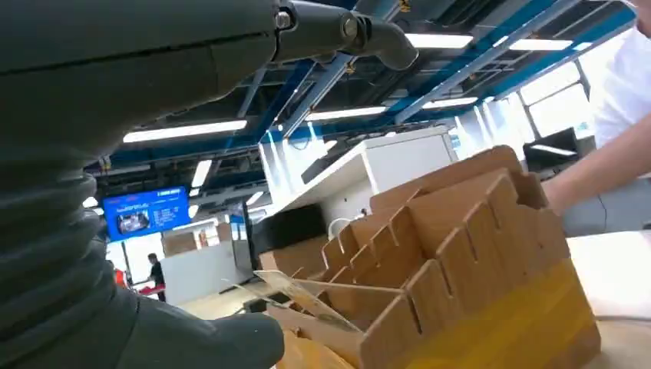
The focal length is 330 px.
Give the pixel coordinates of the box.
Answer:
[468, 254]

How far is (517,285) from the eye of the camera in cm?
17.9

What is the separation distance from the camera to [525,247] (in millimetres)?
185

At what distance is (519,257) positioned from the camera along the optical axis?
0.598ft

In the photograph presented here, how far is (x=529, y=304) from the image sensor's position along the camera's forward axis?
7.12 inches

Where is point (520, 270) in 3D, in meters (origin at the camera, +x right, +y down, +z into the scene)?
(0.103, 0.044, 0.181)

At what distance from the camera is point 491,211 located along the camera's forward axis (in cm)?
17.9

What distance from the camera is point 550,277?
190 mm

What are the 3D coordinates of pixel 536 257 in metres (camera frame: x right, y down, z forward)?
(0.116, 0.038, 0.188)

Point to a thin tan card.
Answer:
[303, 297]

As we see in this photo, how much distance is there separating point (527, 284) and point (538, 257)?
18 millimetres

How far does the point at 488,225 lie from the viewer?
6.94 inches

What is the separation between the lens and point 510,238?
0.182 meters
